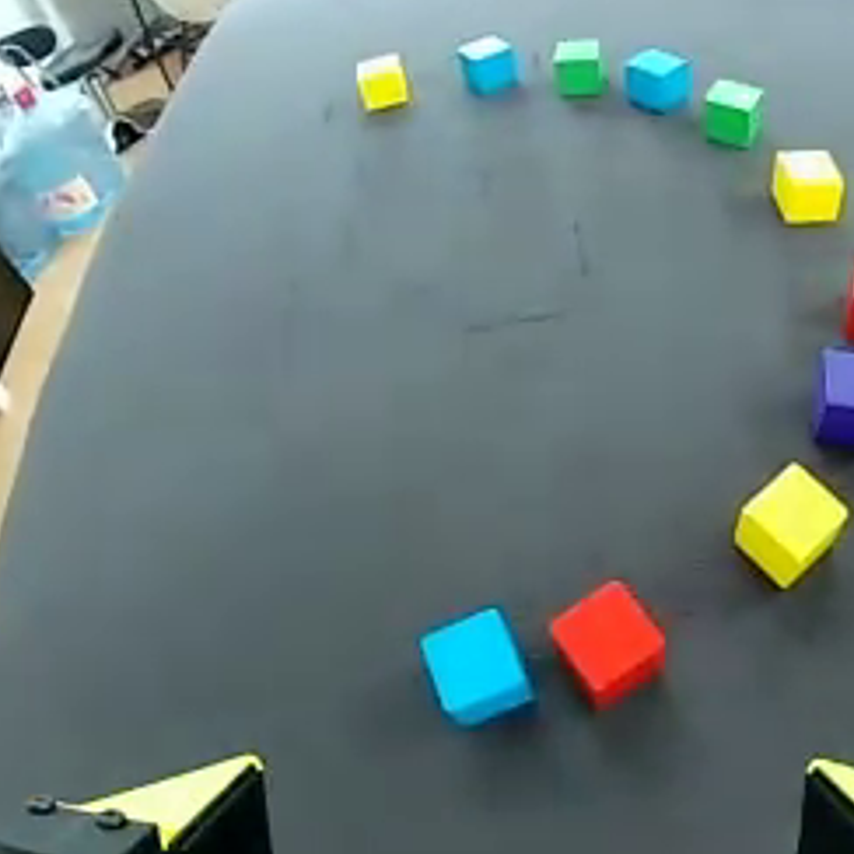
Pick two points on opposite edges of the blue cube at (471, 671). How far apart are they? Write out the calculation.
Physical span ≈ 3.3 cm
Endpoints: (431, 687), (519, 652)
Span in the image = sqrt((519 - 431)^2 + (687 - 652)^2) = 95 px
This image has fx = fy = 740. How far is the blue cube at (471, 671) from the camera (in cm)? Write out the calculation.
Distance from the camera = focal length * physical span / span in the image = 740 * 3.3 / 95 = 25.7 cm
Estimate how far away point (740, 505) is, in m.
0.300
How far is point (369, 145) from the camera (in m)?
0.462
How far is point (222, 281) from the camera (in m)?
0.415
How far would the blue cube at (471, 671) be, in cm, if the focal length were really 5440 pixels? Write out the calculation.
Distance from the camera = focal length * physical span / span in the image = 5440 * 3.3 / 95 = 189.0 cm
